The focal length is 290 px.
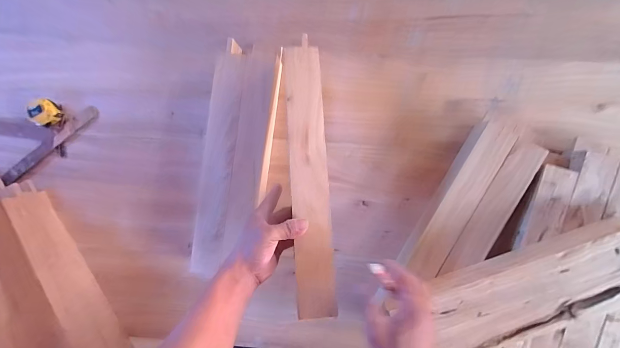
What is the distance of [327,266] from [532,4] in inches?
24.59

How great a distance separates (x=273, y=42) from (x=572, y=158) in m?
0.61

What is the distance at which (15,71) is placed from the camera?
2.139 ft

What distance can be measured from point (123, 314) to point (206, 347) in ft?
1.50

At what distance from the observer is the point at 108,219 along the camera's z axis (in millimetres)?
650

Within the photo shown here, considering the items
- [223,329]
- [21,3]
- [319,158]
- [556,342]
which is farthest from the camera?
[21,3]

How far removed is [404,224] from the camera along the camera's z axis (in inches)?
23.67

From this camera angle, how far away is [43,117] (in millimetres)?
632

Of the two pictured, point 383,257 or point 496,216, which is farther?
point 383,257

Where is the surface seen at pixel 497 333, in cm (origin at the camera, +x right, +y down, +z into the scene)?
(30.7, 26.2, 47.7)

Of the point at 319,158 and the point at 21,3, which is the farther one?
the point at 21,3

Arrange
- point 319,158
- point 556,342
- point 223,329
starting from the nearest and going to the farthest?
1. point 223,329
2. point 319,158
3. point 556,342

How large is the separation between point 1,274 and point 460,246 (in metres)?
0.85

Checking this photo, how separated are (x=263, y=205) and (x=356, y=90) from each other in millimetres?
316

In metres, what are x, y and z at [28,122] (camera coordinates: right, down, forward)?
(-0.623, -0.115, 0.643)

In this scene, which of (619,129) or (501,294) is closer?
(501,294)

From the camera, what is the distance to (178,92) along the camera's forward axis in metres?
0.63

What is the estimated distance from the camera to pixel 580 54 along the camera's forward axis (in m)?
0.56

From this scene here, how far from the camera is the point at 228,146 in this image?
1.841 ft

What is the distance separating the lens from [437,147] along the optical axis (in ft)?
1.94

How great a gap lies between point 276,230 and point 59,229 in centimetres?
53.2

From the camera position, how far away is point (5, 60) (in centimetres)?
64.9

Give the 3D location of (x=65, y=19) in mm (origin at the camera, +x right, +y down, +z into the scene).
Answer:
(-536, -337, 636)
